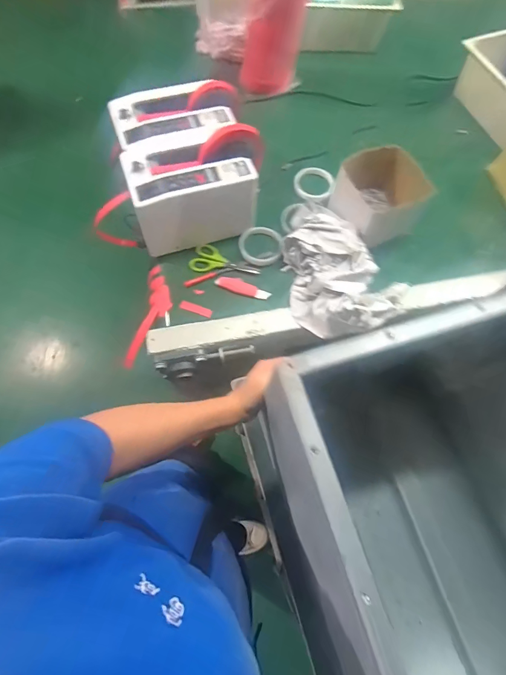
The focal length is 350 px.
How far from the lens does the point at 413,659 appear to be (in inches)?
19.37

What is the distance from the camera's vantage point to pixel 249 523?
3.776ft

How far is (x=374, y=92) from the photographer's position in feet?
2.879

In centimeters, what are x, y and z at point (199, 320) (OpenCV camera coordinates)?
(-9.8, -3.3, 64.8)

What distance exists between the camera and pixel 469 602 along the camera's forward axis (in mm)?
516

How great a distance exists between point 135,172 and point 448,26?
3.572ft

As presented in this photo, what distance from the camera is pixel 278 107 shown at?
81.8 cm

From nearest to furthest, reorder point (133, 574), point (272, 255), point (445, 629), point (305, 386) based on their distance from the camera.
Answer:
point (133, 574) → point (305, 386) → point (445, 629) → point (272, 255)

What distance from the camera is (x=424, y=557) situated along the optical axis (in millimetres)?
527

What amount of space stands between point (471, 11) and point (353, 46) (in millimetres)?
440

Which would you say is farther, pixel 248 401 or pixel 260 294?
pixel 260 294

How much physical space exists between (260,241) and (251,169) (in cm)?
14.2

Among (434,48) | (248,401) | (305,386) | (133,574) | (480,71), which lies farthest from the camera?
(434,48)

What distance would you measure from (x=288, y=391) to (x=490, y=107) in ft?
3.022

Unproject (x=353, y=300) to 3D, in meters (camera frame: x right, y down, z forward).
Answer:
(0.167, -0.063, 0.580)

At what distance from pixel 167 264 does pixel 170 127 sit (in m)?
0.248

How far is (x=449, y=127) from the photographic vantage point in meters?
0.815

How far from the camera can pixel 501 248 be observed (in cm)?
75.4

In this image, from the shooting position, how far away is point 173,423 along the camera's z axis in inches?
15.33

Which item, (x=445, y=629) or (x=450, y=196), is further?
(x=450, y=196)

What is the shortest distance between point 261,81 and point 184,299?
0.587 metres

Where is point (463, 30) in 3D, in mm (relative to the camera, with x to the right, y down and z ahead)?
(629, -915, 974)

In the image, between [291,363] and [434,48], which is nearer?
[291,363]
